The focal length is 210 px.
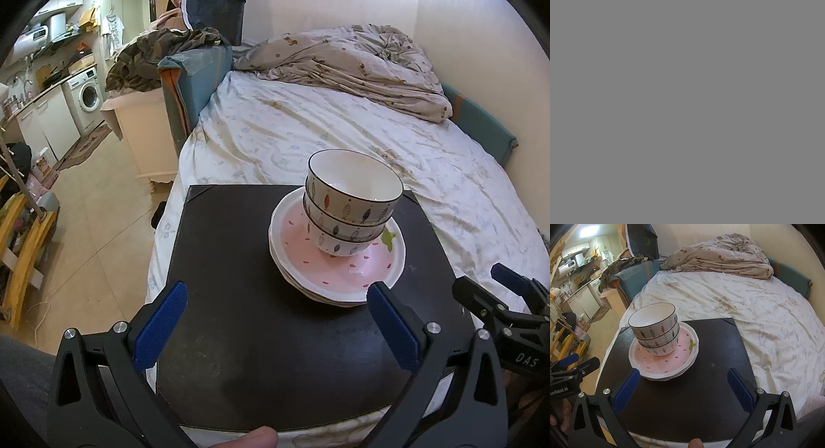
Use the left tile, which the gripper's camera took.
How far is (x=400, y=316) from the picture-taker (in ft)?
0.230

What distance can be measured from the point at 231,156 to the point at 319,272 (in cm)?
31.7

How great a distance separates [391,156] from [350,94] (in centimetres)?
54.9

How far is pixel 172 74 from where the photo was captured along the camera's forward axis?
37.5cm

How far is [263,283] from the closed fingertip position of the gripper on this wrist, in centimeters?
15.1

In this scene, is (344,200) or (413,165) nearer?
(344,200)

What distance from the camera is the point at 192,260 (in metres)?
0.286

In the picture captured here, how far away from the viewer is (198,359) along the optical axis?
20.3 cm

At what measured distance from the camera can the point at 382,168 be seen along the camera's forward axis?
23.6cm

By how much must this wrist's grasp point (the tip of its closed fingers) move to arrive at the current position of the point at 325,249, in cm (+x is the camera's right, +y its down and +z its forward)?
(6.0, -0.2, 11.8)

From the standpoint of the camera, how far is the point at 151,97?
22.76 inches

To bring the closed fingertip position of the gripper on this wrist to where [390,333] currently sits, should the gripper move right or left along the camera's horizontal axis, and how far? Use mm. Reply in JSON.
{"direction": "right", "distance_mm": 50}

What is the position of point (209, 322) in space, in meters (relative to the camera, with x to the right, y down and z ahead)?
(-0.084, 0.125, 0.234)

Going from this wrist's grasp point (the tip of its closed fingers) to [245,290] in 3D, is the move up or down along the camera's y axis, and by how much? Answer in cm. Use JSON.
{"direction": "down", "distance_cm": 5.4}

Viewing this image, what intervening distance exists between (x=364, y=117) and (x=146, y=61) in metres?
0.806

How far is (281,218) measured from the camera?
29.2cm

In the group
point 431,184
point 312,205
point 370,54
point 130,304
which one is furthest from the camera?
point 370,54

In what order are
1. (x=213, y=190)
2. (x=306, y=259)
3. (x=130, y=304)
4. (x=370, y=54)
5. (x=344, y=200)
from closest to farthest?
(x=344, y=200)
(x=306, y=259)
(x=213, y=190)
(x=130, y=304)
(x=370, y=54)

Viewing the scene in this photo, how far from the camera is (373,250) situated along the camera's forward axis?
0.293m

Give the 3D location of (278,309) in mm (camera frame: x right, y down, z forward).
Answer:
(3, 111, 252)

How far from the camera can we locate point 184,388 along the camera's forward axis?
0.176m

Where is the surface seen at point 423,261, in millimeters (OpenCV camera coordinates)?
(259, 71, 303)

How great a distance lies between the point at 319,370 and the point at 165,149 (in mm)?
932

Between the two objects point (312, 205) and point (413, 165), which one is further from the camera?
point (413, 165)

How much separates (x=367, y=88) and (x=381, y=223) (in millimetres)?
968

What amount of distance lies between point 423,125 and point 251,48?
3.446 feet
